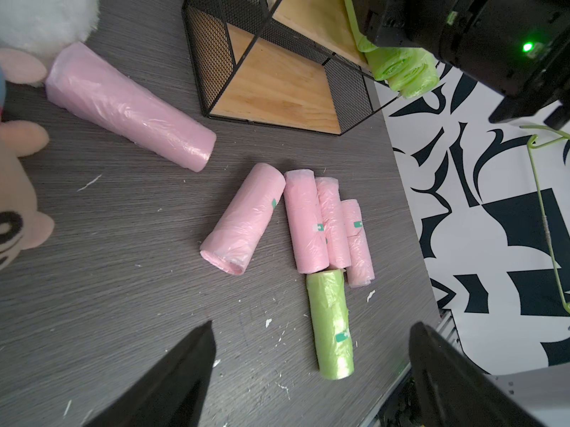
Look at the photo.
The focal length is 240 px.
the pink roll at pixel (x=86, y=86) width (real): 5.0 cm.
